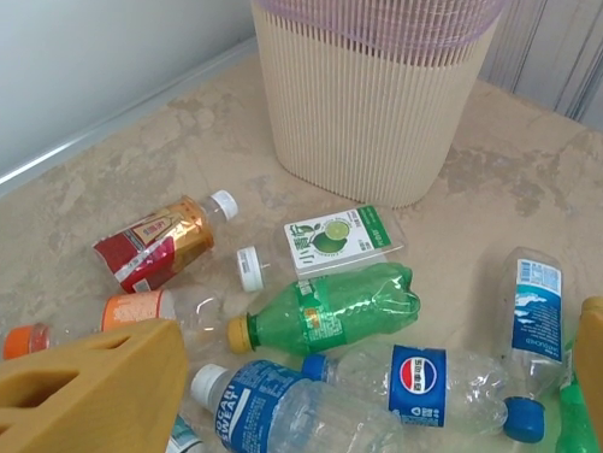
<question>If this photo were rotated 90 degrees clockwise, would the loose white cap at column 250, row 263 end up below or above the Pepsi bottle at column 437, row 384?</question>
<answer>Above.</answer>
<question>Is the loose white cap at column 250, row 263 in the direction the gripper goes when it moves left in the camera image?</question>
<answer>Yes.</answer>
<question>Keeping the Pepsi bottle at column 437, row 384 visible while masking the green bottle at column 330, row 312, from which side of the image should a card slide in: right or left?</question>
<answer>Left.</answer>
